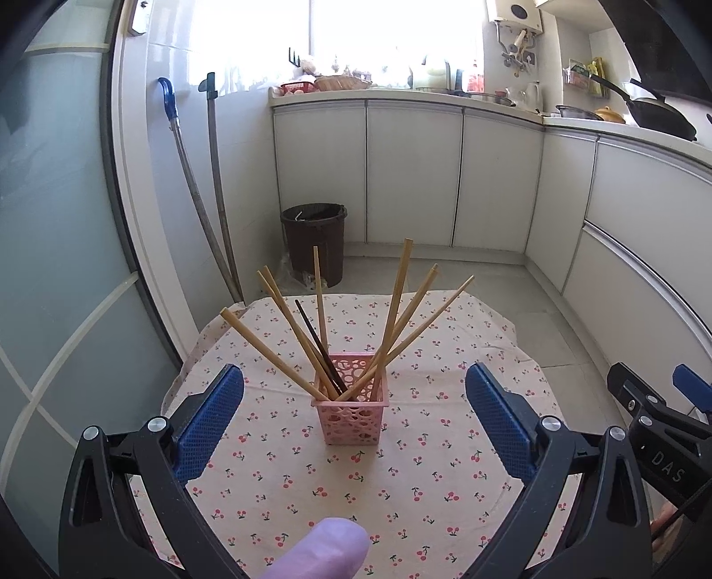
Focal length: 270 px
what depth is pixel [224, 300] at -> 77.9cm.
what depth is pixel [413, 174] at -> 106.9cm.
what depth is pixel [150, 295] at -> 34.3cm.
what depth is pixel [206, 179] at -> 62.9cm.
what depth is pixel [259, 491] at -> 24.5cm.
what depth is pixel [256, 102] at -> 81.9cm.
